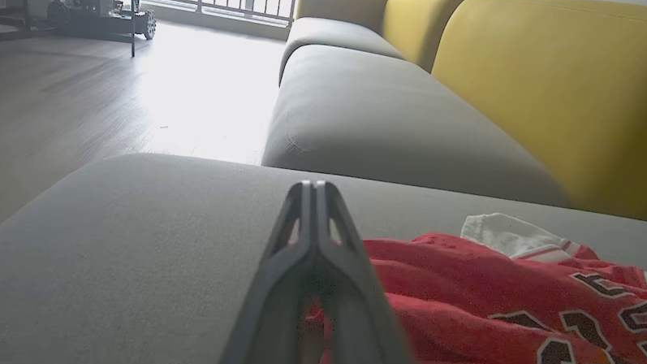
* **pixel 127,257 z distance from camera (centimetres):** 33.2
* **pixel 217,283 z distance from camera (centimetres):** 31.8
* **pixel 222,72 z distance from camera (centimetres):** 222.3
